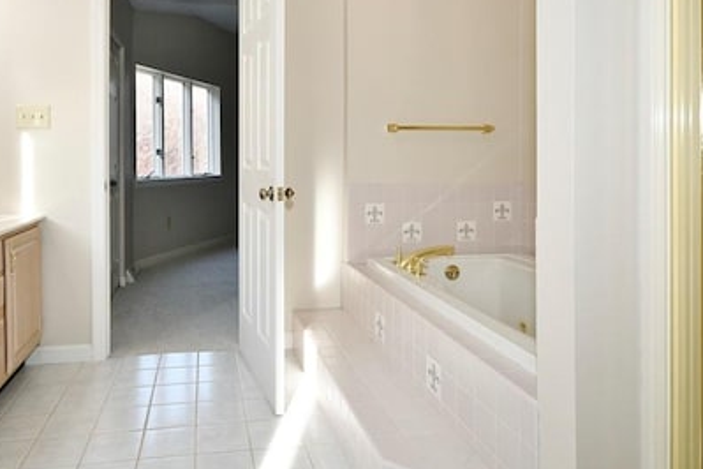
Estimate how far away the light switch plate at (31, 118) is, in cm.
271.1
